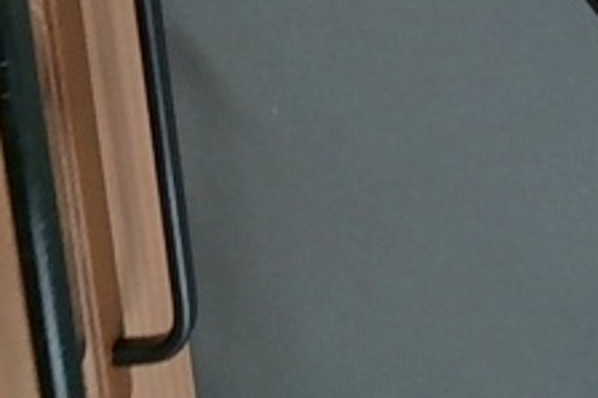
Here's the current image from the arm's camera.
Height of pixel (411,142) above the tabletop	0.0 inches
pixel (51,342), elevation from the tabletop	11.0 inches
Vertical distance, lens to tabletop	18.8 inches
